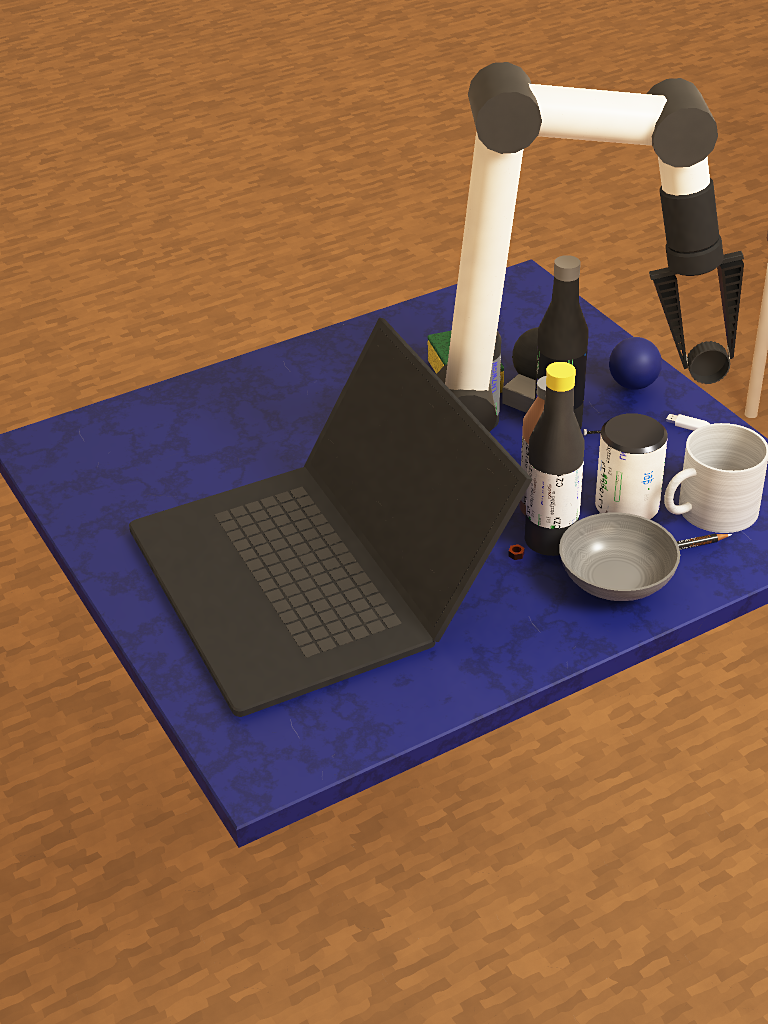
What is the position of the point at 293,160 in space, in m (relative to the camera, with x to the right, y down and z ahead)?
(-0.262, -1.019, 4.470)

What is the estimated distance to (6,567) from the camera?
3.114m

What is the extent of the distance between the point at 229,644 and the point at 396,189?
2903 millimetres

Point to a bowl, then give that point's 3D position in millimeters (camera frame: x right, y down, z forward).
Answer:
[619, 555], at (263, 49, 1722)

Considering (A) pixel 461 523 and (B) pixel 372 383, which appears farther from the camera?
(B) pixel 372 383

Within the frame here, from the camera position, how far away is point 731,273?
168.8 cm

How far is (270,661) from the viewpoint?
159.5 centimetres

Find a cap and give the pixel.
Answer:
(708, 362)

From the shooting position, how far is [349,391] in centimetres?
179.6

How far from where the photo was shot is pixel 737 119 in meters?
4.608

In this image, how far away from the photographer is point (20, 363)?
3.685 meters

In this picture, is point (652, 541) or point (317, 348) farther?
point (317, 348)

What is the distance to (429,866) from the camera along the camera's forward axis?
2.516m

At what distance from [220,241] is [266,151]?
532 mm

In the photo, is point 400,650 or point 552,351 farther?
point 552,351

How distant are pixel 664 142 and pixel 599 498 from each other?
41.5 centimetres

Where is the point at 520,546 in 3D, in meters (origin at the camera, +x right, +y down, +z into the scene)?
(0.153, 0.039, 1.732)

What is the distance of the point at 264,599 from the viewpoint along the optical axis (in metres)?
1.669

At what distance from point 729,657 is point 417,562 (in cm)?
137.6
